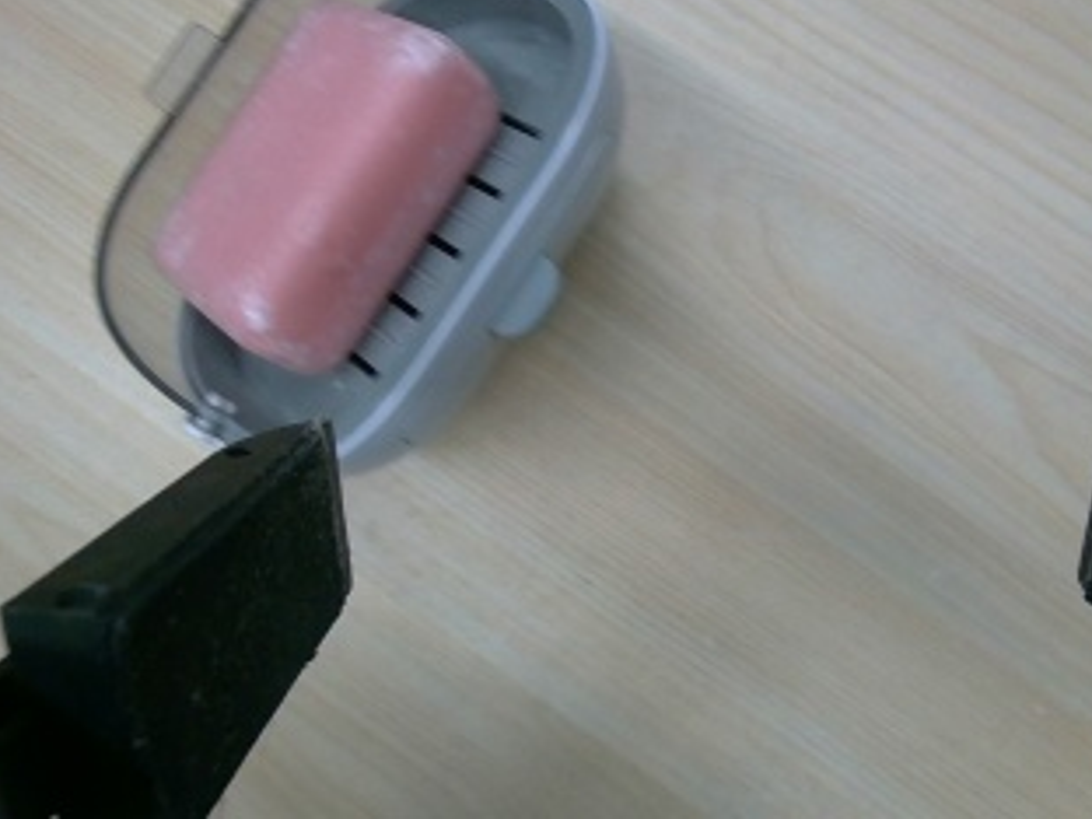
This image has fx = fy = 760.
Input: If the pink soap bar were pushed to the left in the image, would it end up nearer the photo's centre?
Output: no
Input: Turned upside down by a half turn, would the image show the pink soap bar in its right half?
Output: yes
